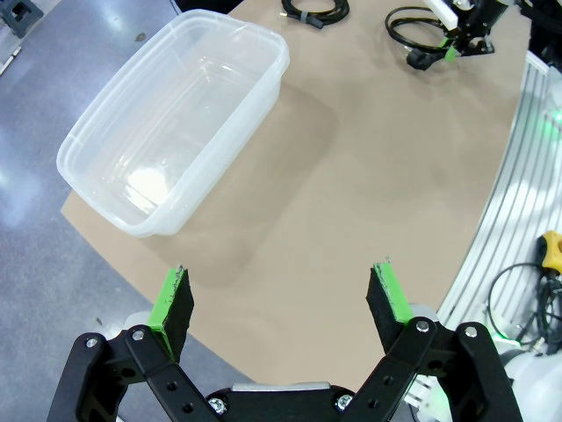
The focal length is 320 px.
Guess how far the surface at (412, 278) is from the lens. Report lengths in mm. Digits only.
420

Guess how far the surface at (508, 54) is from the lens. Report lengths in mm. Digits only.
517

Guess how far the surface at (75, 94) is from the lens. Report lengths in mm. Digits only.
1629

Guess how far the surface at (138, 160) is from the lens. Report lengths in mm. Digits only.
467

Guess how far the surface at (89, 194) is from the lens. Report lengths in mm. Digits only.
355

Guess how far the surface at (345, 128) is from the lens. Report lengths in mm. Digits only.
481

